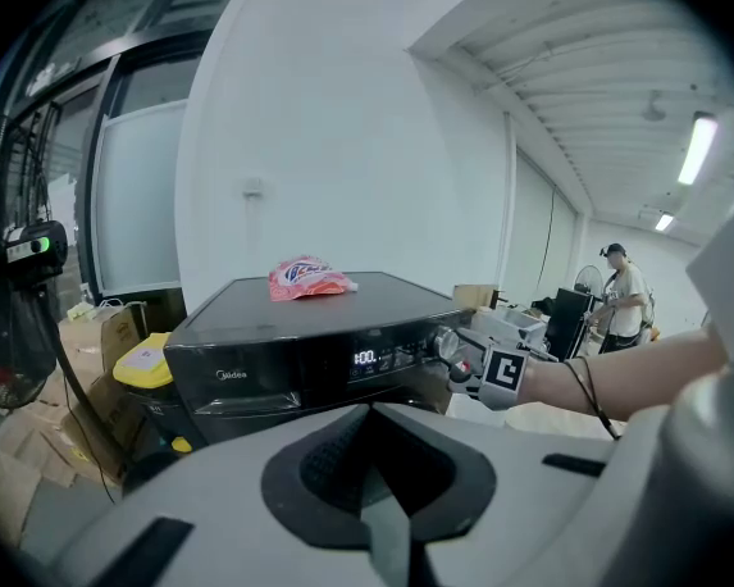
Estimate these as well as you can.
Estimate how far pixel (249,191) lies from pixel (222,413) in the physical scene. The 3D distance between pixel (222,413) and pixel (249,191) comes to 903 mm.
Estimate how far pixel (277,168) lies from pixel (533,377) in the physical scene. The 3D distance between pixel (533,377) and pixel (277,168) comes to 1109 mm.
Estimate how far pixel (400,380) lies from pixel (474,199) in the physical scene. The 3D distance between pixel (474,199) and pixel (400,380) comes to 1481 mm.
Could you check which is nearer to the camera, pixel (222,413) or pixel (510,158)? Of pixel (222,413) and pixel (510,158), the shallower in depth is pixel (222,413).
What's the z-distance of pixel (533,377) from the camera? Pixel (533,377) sits 191 mm from the camera.
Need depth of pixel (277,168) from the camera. Along the camera's viewing axis, pixel (277,168) is 777 mm out.
